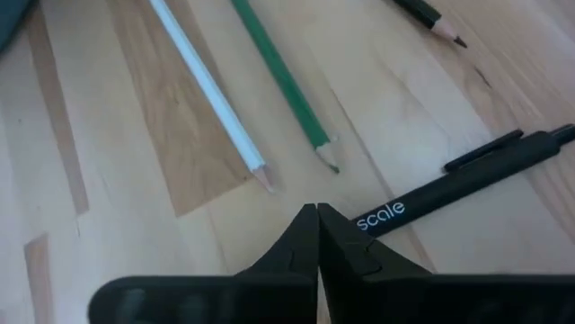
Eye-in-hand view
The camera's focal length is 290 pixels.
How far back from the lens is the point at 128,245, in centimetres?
Roughly 13.7 cm.
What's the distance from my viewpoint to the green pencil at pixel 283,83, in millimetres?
Roughly 132 mm.
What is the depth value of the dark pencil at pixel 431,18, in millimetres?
Roughly 121 mm.
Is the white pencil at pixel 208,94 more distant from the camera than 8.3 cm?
Yes.
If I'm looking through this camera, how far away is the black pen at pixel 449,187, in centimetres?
Roughly 10.5 cm.
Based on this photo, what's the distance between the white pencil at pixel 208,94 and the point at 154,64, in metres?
Roughly 0.044 m.
